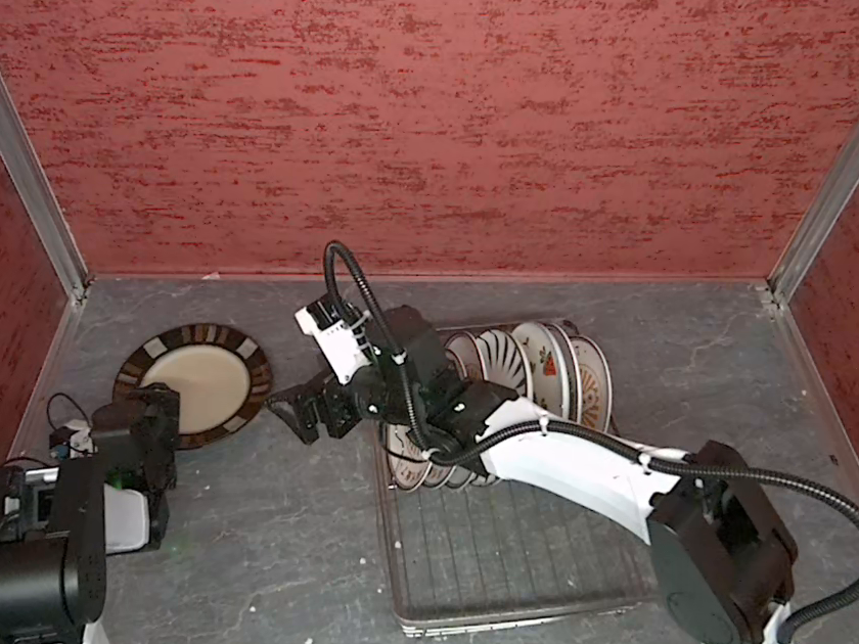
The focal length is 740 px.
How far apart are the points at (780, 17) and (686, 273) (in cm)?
45.6
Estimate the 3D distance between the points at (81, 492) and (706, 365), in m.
0.935
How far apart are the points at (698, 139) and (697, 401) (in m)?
0.383
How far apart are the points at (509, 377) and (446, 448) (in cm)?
26.9
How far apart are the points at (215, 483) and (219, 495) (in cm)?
2.0
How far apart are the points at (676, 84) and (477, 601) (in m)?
0.731
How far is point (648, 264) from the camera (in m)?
1.263
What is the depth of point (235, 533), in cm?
95.2
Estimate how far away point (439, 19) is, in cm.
92.9
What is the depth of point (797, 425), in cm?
107.5
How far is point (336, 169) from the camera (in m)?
1.108
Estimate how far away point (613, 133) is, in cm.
106.2
